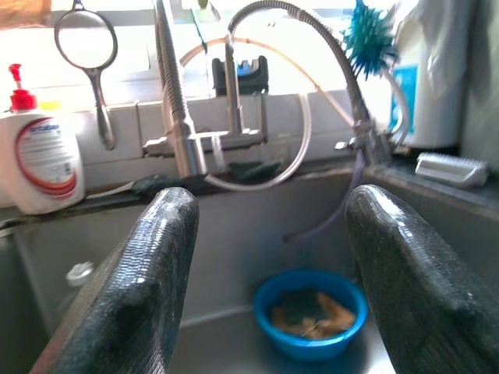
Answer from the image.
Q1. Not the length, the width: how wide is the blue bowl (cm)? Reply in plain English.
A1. Around 15.3 cm, I'd say.

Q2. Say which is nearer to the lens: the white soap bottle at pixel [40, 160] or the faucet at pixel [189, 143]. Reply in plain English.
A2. The faucet.

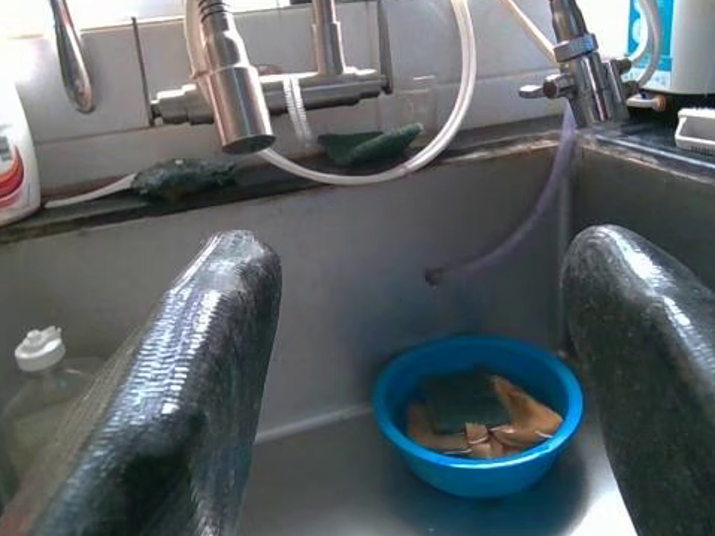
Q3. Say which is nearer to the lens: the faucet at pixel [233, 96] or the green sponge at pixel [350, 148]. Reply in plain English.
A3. The faucet.

